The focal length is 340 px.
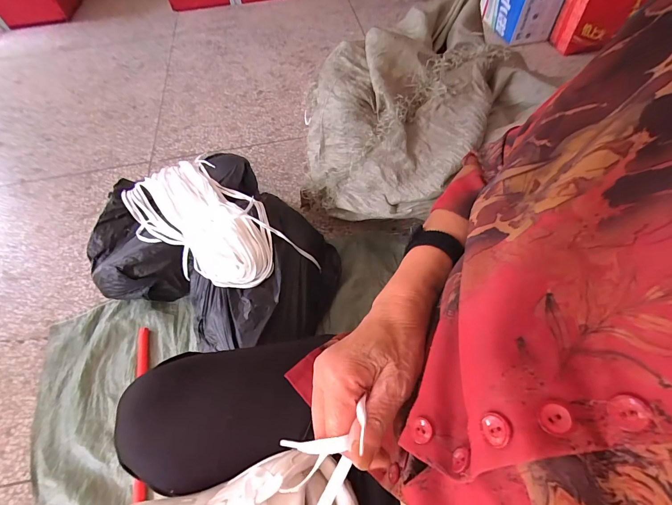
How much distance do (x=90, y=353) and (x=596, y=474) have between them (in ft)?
3.329

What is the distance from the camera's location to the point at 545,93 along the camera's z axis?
846 millimetres

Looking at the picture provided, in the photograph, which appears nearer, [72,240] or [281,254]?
[281,254]

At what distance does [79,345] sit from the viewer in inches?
34.14

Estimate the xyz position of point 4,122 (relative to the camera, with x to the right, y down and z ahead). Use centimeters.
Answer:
(-141.7, -55.6, 145.3)

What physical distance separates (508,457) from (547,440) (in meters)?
0.016

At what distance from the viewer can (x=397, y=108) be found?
0.759 metres

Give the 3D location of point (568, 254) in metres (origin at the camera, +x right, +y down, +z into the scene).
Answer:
(0.107, 0.001, 0.156)

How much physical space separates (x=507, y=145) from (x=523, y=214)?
0.157 metres

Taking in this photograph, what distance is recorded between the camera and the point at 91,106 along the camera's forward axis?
1498 mm

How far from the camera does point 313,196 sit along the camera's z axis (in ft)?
3.070

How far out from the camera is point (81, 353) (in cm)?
85.2

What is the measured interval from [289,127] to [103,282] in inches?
34.25

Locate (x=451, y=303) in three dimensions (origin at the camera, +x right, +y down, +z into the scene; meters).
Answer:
(0.073, 0.032, 0.214)

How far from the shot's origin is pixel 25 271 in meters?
1.017

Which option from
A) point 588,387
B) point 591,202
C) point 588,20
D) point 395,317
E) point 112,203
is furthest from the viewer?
point 588,20

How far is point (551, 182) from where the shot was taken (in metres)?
0.184

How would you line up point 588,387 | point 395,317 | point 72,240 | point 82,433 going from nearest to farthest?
1. point 588,387
2. point 395,317
3. point 82,433
4. point 72,240

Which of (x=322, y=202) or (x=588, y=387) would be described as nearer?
(x=588, y=387)

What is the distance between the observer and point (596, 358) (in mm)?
141

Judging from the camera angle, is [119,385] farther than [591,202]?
Yes

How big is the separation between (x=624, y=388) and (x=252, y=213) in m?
0.702

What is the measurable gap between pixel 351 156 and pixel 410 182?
0.511 ft
